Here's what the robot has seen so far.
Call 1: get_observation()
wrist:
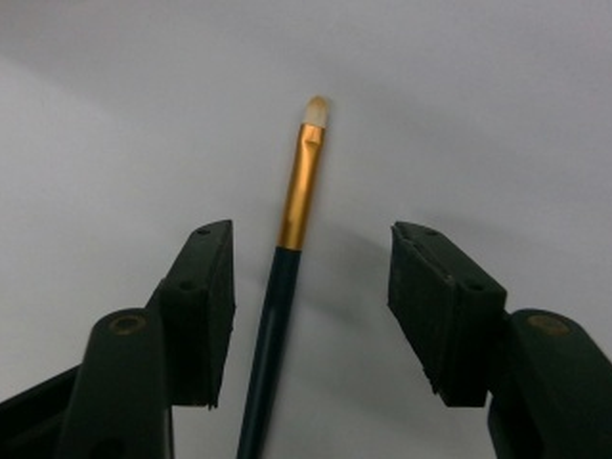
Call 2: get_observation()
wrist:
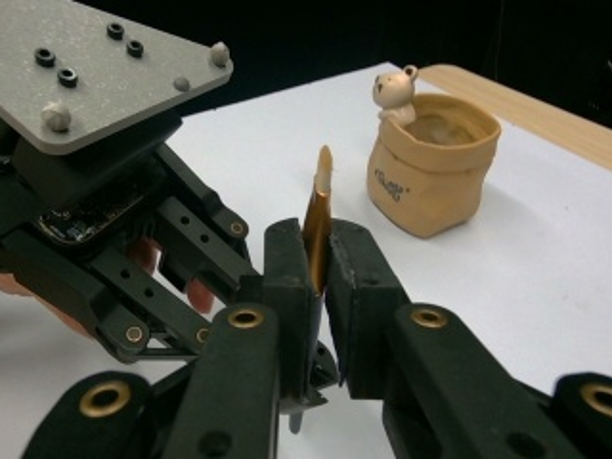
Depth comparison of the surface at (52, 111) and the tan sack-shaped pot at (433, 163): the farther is the tan sack-shaped pot at (433, 163).
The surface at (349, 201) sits 13.4 inches from the camera.
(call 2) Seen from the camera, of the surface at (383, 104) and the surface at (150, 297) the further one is the surface at (383, 104).
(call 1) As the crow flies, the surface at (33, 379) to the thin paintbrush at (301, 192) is 4.0 inches.
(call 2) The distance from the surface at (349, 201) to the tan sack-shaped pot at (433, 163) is 3.6 inches.
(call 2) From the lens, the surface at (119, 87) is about 4.5 inches away.
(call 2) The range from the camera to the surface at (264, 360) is 2.4 inches.
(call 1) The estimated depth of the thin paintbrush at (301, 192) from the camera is 4.5 inches.
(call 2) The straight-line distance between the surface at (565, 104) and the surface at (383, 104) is 54.7 inches.
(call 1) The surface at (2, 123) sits 4.7 inches from the camera.
